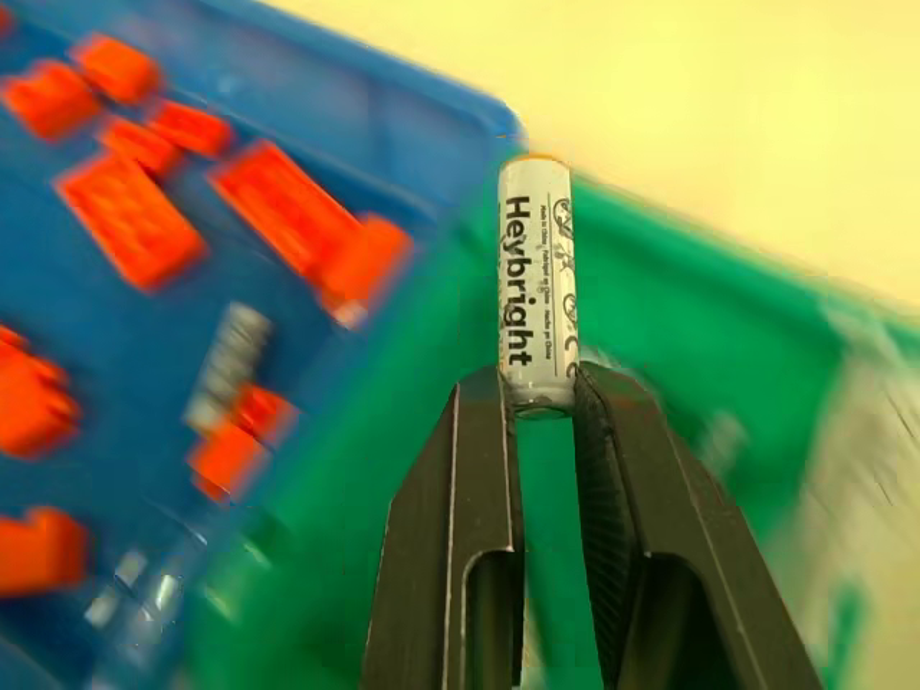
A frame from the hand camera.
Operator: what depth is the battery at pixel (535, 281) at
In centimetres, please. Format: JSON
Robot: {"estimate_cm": 10}
